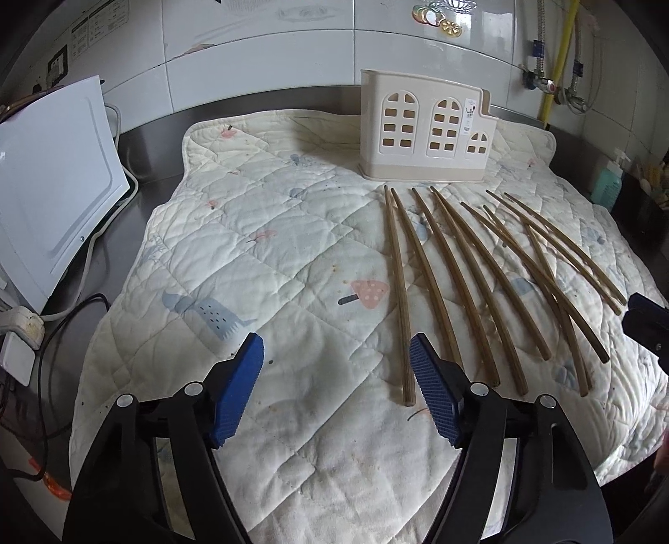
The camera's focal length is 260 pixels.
is the quilted mat near (259,251) further away than 0.1 metres from cam
A. No
B. Yes
Answer:
B. Yes
In the actual world, the quilted mat near (259,251) is how far from the steel counter near (138,168)?
A. 0.418 metres
B. 0.647 metres
Answer:
A. 0.418 metres
Pick the nearer of the steel counter near (138,168) and the cream holder near (427,130).
A. the cream holder
B. the steel counter
Answer:
A. the cream holder
Looking at this photo, what's the depth of the surface at (407,384)?
A. 0.269 metres
B. 1.073 metres
C. 0.538 metres
D. 0.135 metres
Answer:
D. 0.135 metres
Does the gap between the lens and the surface at (266,368) exceed 0.4 metres?
A. No
B. Yes
Answer:
A. No
